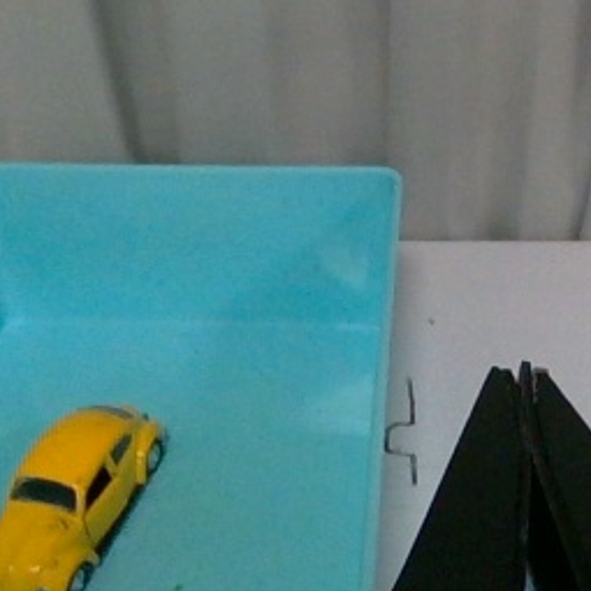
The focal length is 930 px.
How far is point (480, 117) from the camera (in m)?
0.558
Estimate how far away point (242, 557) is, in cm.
39.8
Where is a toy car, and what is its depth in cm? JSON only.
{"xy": [28, 566], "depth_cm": 36.2}
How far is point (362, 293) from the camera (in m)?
0.519
